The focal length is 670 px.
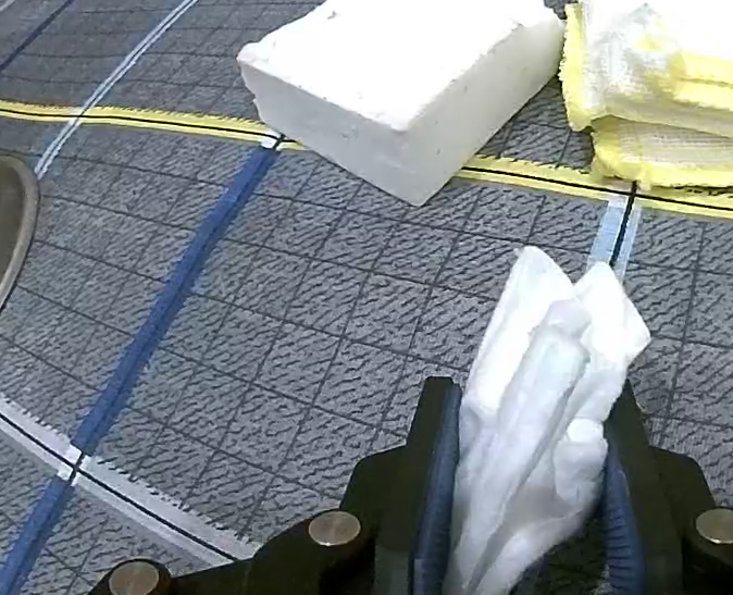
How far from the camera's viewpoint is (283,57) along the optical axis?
175 millimetres

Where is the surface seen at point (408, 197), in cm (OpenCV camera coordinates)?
(1.0, -2.5, 16.7)

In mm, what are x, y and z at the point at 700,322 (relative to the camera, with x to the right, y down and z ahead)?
(68, 6, 125)

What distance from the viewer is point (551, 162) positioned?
0.532 feet

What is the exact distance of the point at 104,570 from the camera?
0.439ft

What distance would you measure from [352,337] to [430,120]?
2.08 inches

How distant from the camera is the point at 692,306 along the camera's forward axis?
0.128m

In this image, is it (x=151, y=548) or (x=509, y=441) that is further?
(x=151, y=548)

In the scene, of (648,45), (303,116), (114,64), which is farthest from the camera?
(114,64)

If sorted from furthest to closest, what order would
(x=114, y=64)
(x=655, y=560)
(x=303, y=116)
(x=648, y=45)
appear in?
(x=114, y=64) > (x=303, y=116) > (x=648, y=45) > (x=655, y=560)

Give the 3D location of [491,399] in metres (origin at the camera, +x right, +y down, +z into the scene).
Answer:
(0.019, 0.016, 0.102)

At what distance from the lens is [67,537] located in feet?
0.462

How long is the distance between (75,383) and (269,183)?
0.078 metres

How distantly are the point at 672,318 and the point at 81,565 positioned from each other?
0.142 meters

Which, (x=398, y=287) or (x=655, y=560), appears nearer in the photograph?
(x=655, y=560)

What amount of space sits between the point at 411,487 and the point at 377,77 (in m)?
0.105

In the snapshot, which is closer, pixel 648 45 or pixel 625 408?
pixel 625 408

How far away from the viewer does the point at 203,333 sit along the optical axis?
0.536 feet

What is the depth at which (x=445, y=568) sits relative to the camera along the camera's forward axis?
9.0 cm

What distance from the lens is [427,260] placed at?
0.513 feet

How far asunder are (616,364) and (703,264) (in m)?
0.054

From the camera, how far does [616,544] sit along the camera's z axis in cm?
8.1

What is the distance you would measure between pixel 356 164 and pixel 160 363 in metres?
0.072
